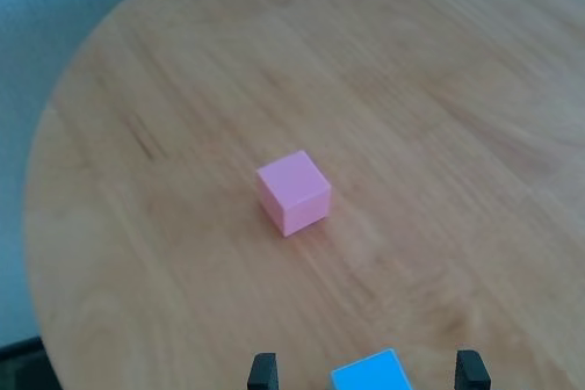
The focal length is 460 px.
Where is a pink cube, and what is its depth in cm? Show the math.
Location: (293, 188)
Opposite edges: (278, 160), (310, 223)
Size in the image = √((310 − 278)² + (223 − 160)²) = 71 px
Physical size ≈ 4.0 cm
Distance from the camera = focal length × physical size / size in the image = 460 × 4.0 / 71 = 25.9 cm
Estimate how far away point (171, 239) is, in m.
0.26
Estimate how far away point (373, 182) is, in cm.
29.0
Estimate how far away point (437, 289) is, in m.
0.26
